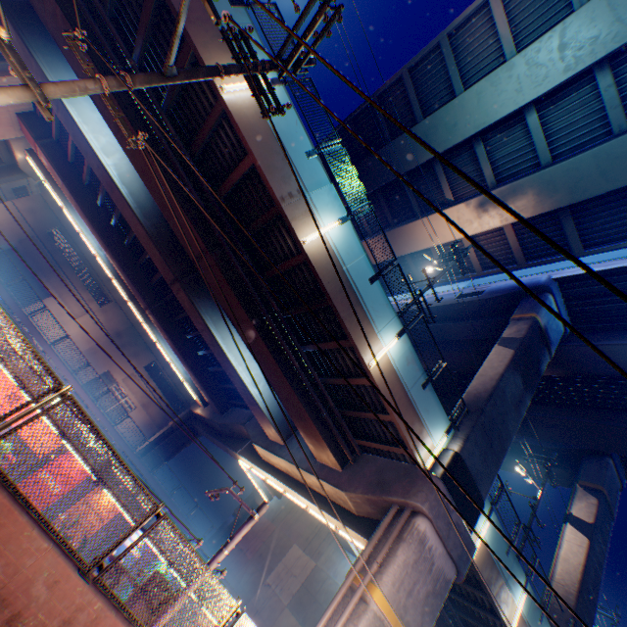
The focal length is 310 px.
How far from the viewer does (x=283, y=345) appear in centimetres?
1312

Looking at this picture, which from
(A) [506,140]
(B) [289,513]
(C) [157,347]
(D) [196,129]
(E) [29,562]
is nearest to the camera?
(E) [29,562]

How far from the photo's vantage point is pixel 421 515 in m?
11.3

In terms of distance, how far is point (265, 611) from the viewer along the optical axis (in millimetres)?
21172

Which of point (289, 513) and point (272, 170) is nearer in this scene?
point (272, 170)

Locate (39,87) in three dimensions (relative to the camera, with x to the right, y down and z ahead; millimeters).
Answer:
(-3784, -3120, 4332)

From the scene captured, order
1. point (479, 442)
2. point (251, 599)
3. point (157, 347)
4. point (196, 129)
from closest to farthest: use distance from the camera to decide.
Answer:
point (196, 129) → point (479, 442) → point (251, 599) → point (157, 347)

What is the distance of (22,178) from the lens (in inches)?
1206

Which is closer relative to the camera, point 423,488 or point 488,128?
point 423,488

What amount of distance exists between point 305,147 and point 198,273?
939 centimetres

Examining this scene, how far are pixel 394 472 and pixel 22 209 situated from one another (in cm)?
5032

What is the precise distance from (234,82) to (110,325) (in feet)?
137

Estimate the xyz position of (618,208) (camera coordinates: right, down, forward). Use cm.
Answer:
(1564, -540, 1606)

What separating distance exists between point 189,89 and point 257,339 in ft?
30.4

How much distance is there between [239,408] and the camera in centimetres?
2761

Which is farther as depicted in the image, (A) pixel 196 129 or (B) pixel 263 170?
(A) pixel 196 129

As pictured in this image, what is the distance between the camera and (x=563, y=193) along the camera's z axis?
15953mm

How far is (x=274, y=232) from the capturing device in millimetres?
11430

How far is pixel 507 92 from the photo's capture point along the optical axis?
1542 cm

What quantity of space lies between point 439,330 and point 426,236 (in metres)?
8.23

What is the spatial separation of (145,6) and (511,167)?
18.8 metres

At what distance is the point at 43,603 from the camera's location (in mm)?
4336

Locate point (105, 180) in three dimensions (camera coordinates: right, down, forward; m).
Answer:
(-10.86, -6.93, 16.36)
